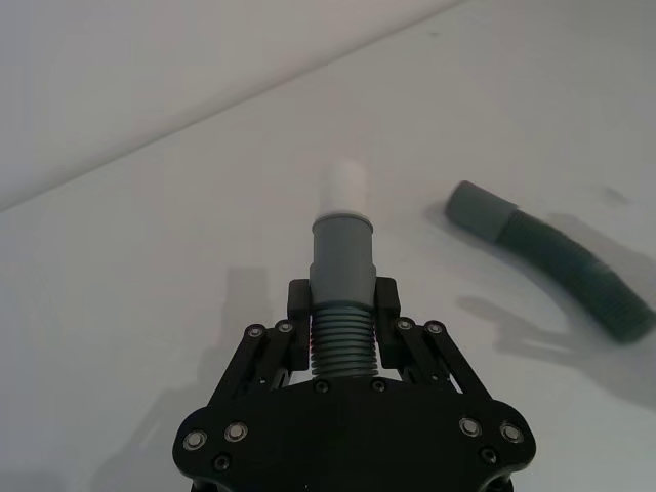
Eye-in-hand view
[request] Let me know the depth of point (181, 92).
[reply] The depth is 35.1 centimetres.
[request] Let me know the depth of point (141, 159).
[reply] The depth is 33.7 centimetres.
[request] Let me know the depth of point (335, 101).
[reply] The depth is 39.2 centimetres.
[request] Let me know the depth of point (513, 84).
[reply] The depth is 41.3 centimetres.
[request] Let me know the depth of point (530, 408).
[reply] The depth is 20.7 centimetres.
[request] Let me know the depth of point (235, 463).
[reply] The depth is 8.7 centimetres.
